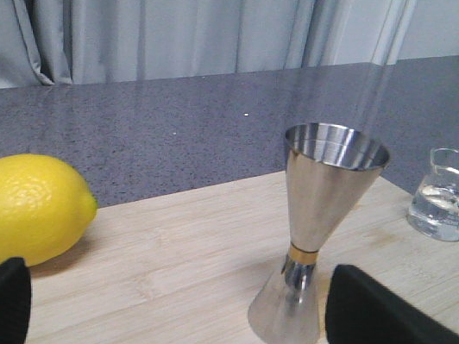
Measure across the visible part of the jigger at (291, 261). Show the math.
Real size ≈ 12.2 cm
Opposite edges: (261, 338), (344, 127)
Size in pixels = √((344 - 261)² + (338 - 127)²) = 227 px
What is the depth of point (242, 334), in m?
0.24
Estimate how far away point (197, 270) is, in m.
0.28
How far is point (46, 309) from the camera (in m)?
0.24
